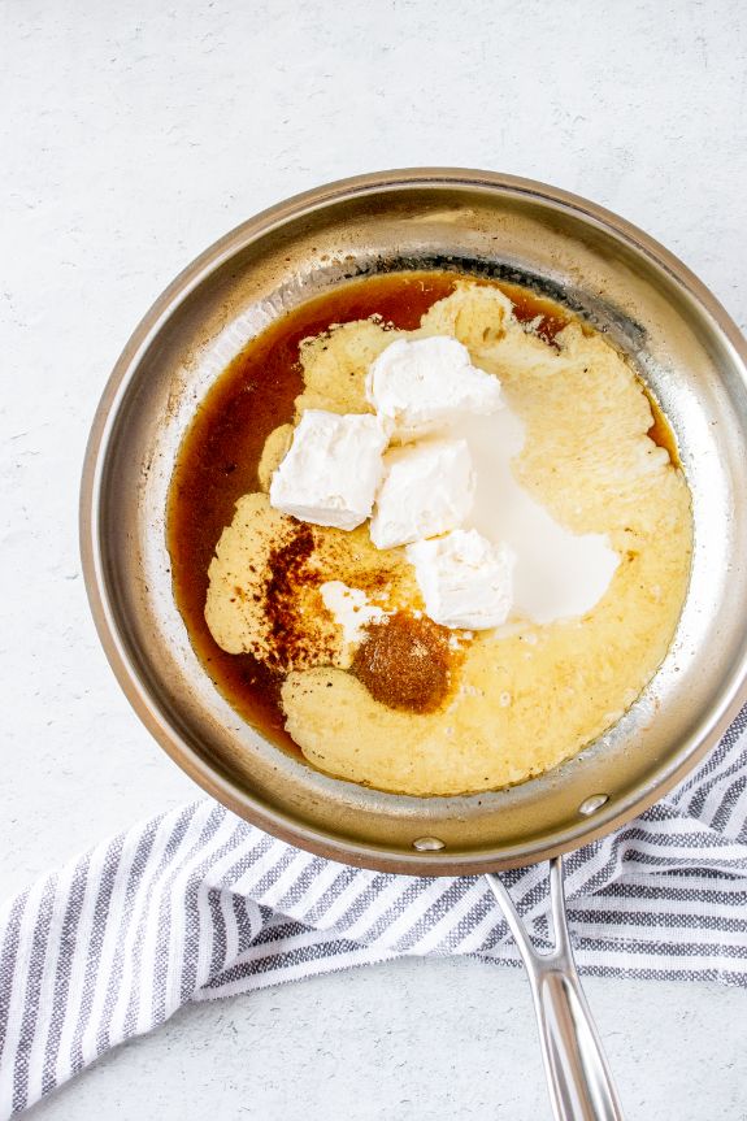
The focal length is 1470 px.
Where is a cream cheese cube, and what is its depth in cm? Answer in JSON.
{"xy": [428, 386], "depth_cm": 57.0}
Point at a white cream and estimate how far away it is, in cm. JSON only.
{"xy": [530, 528], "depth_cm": 58.9}
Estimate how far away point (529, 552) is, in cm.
58.8
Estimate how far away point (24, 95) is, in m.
0.613
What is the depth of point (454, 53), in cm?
61.0
